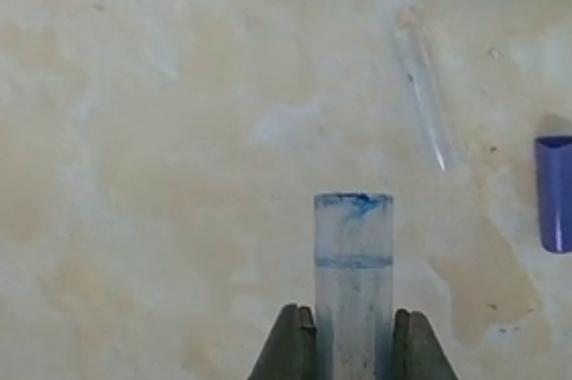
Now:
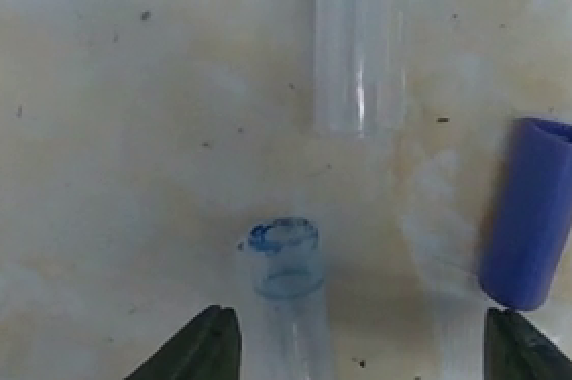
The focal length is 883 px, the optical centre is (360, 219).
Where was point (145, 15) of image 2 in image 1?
[320, 130]
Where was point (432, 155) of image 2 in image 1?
[494, 170]
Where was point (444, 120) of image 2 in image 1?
[495, 149]
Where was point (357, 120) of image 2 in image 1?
[439, 164]
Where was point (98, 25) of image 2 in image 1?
[299, 142]
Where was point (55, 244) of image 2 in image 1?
[306, 268]
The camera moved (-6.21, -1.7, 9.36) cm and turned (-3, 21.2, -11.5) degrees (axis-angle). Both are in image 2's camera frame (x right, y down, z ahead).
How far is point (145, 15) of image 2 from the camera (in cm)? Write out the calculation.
Same point in image 1: (320, 130)
Lens distortion: small
Corrected for the turn = (320, 130) rotated by (3, -21.2, 11.5) degrees = (-2, 31)
Disparity in x = -2 − 145 = -147 px
Pixels from centre = -2 − 360 = -362 px
Depth = (focal length × move right − pixels from centre × move ahead) / disparity = (883 × (-6.21) − (-362) × 9.36) / (-147) = (-5483.43 − (-3388.32)) / (-147) = -2095.11 / (-147) = 14.3 cm
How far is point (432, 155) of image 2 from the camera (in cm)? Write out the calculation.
Same point in image 1: (494, 170)
Lens distortion: small
Corrected for the turn = (494, 170) rotated by (3, -21.2, 11.5) degrees = (177, 117)
Disparity in x = 177 − 432 = -255 px
Pixels from centre = 177 − 360 = -183 px
Depth = (focal length × move right − pixels from centre × move ahead) / disparity = (883 × (-6.21) − (-183) × 9.36) / (-255) = (-5483.43 − (-1712.88)) / (-255) = -3770.55 / (-255) = 14.8 cm
